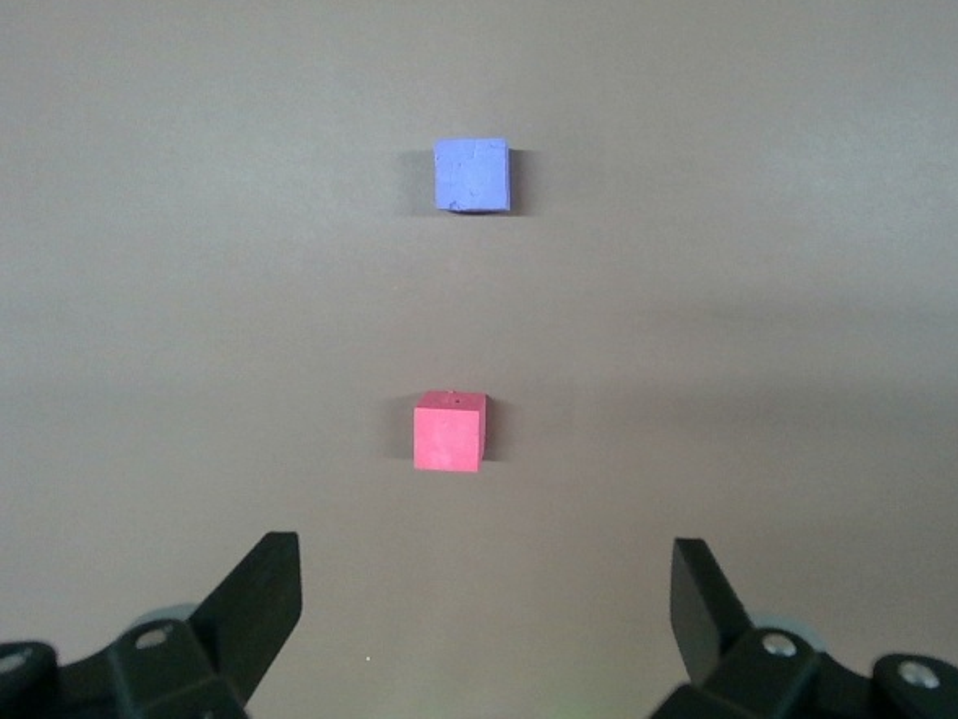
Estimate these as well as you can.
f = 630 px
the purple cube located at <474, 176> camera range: 54.1 centimetres
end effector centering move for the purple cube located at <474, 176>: 3.5 centimetres to the left, then 16.4 centimetres up
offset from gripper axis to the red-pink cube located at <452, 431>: 5.8 centimetres to the left, then 6.2 centimetres down
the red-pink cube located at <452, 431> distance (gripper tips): 41.8 centimetres
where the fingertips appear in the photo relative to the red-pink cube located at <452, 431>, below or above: below
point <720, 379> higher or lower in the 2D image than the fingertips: higher
